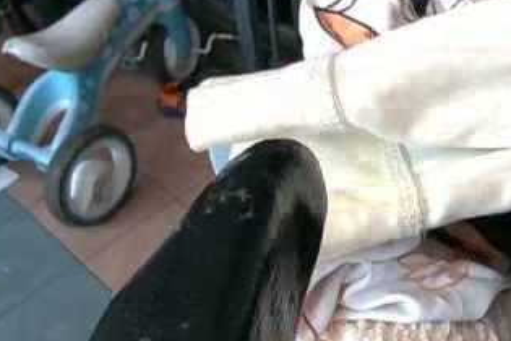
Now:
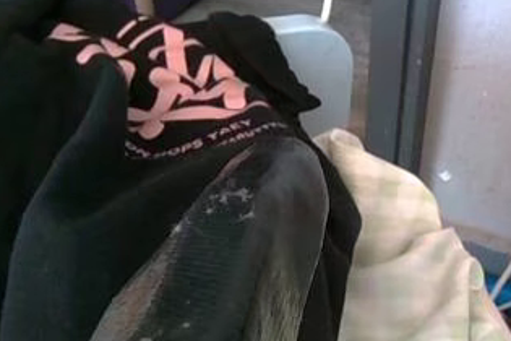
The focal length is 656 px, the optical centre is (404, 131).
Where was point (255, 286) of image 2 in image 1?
on the gripper
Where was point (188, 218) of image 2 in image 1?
on the gripper
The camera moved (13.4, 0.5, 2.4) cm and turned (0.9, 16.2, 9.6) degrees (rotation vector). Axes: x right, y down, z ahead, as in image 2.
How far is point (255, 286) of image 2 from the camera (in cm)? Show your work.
In image 1: it moves with the camera, so can't triangulate
Depth ≈ 6.4 cm
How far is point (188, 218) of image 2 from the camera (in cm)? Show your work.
In image 1: it moves with the camera, so can't triangulate
Depth ≈ 7.2 cm
